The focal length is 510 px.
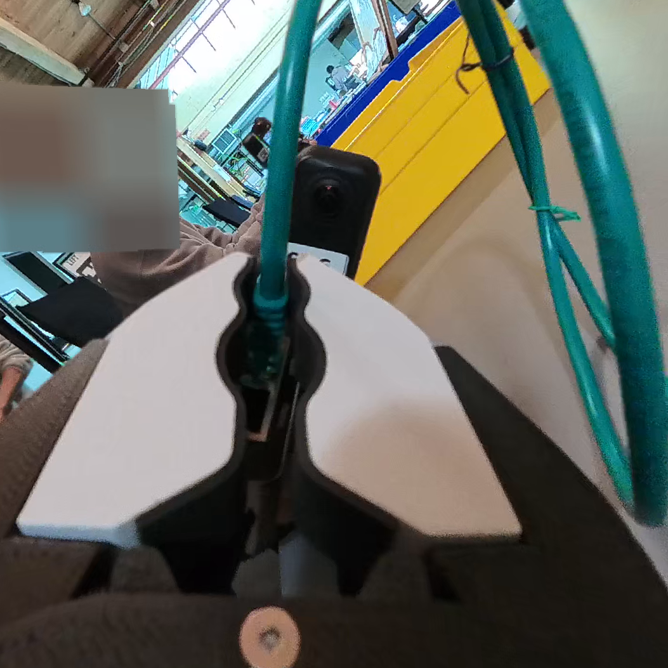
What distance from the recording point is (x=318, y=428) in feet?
0.265

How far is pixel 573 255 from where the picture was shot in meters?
0.238

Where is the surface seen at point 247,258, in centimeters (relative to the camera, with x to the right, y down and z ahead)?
(-2.1, -1.9, 12.0)

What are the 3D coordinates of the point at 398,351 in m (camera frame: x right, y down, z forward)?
(0.011, 0.002, 0.098)

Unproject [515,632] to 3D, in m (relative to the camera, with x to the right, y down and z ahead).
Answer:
(0.018, 0.030, 0.057)

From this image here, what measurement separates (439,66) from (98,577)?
0.480 meters

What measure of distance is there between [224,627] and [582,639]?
3.8 cm

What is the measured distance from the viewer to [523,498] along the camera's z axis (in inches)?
2.97

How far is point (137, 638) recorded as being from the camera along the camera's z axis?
5.1 centimetres

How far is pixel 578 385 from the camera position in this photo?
0.198m

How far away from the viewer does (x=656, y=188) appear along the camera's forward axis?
0.256m

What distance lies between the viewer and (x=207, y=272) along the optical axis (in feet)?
0.374

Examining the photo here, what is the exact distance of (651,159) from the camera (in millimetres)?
277

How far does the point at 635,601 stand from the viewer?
0.066m
